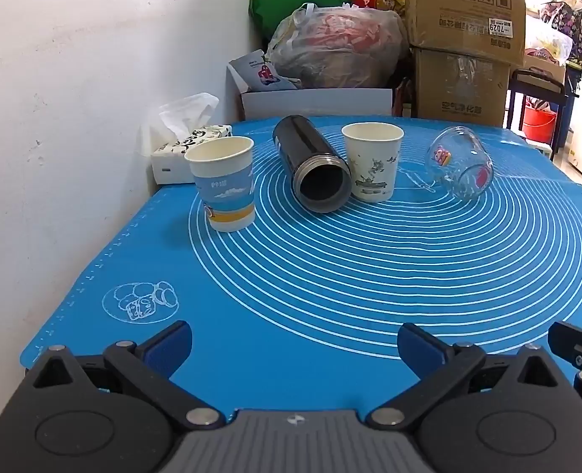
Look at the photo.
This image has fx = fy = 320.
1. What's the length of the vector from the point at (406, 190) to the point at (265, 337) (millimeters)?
260 mm
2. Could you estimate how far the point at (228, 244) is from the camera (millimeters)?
312 mm
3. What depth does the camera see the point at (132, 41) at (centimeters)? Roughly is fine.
36 cm
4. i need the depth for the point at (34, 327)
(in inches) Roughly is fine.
9 in
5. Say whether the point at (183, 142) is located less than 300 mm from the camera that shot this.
no
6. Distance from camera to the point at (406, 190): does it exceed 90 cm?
no
